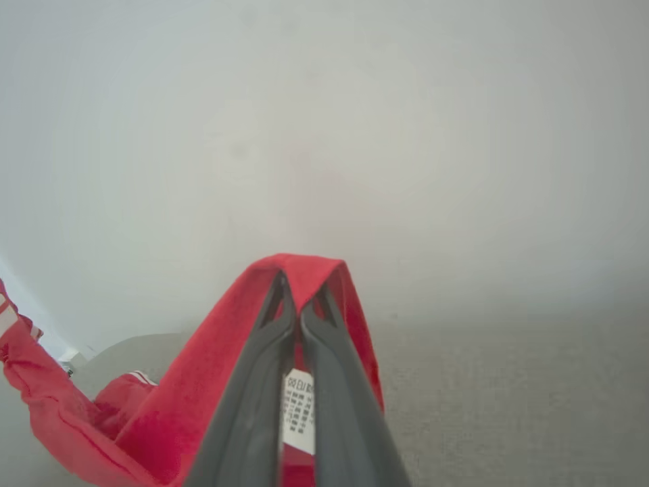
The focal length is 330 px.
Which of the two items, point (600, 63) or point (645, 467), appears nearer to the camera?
point (645, 467)

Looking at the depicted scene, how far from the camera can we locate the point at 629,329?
12.90 inches

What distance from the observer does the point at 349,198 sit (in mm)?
505

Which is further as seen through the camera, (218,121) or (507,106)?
(218,121)

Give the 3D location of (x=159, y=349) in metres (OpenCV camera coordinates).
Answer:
(-0.259, 0.167, 0.509)

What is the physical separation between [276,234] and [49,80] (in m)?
0.505

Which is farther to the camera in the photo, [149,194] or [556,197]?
[149,194]

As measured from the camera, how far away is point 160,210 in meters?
0.634

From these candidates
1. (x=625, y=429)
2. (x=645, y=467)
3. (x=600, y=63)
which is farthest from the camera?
(x=600, y=63)

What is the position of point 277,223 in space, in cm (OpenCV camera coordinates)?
(-8.0, -3.4, 56.8)

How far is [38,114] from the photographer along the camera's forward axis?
612 millimetres

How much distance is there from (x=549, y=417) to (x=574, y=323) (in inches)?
5.12

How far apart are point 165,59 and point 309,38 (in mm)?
234

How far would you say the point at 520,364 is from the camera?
0.321m

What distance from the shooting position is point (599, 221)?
0.421 m

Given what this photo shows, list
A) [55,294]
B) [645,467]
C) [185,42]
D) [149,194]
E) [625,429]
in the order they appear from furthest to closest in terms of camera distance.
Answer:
[55,294], [149,194], [185,42], [625,429], [645,467]

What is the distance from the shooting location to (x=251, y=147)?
513 millimetres

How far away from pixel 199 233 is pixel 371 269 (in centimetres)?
33.6

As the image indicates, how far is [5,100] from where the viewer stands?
621mm

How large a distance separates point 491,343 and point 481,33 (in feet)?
1.103

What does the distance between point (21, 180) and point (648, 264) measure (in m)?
1.166

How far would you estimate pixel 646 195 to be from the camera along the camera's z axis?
0.391m

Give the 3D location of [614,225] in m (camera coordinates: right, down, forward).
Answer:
(0.361, -0.022, 0.417)
